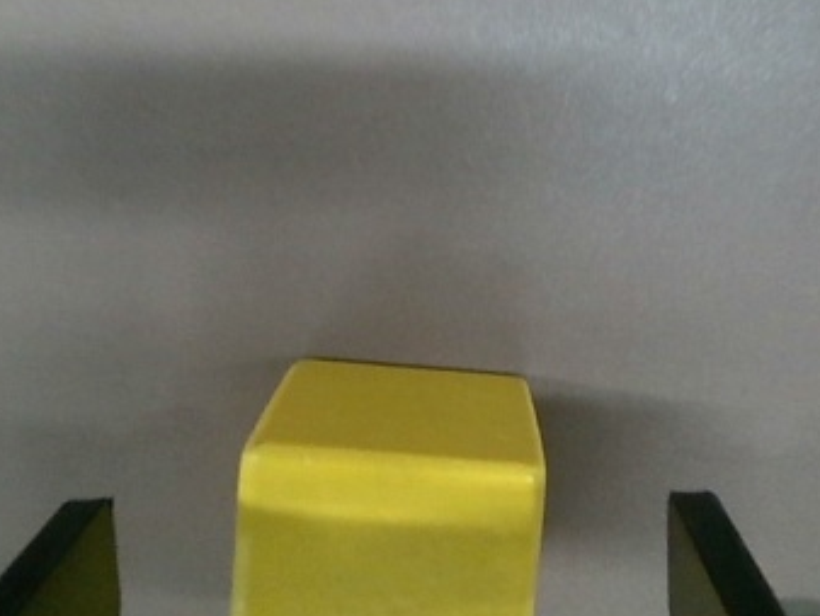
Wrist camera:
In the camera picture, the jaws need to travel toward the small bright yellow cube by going up.
